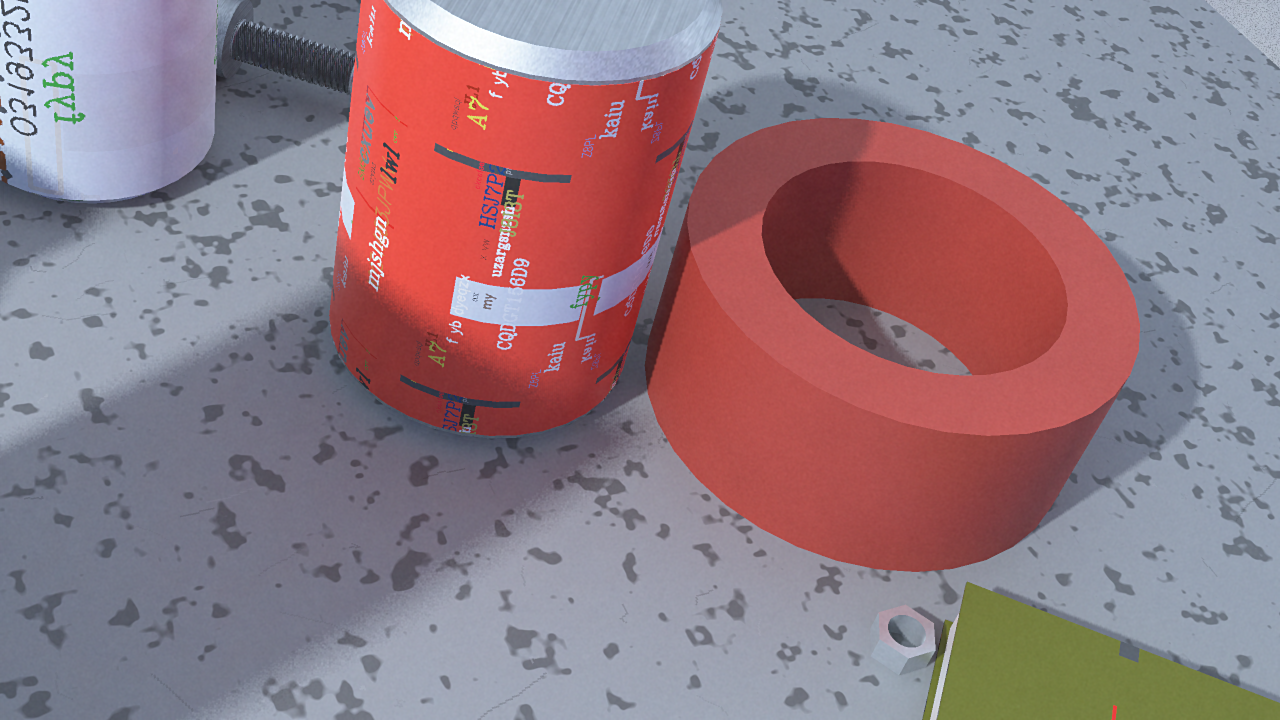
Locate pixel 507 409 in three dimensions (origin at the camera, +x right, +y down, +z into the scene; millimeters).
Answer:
(-30, 11, 367)

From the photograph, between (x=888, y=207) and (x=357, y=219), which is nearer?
(x=357, y=219)

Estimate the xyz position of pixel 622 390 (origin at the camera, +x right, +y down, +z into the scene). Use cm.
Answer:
(-0.4, 0.8, 39.9)

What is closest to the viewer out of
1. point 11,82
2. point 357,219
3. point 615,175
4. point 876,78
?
point 615,175

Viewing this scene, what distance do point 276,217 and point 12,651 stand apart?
0.472 feet

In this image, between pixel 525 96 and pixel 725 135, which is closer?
pixel 525 96

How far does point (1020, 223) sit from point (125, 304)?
8.72 inches

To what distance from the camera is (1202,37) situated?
59.4 centimetres

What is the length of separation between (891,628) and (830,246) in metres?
0.11

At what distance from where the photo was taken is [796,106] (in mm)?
505

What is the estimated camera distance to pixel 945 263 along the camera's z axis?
424 mm

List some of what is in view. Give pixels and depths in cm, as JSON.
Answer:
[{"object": "can", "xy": [508, 200], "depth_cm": 32.3}]

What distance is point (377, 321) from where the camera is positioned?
1.177 feet

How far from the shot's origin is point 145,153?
1.300ft

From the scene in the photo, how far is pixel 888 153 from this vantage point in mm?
412

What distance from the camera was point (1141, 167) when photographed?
52.2cm

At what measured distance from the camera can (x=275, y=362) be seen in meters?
0.38

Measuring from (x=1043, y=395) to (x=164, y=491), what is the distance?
19.5cm
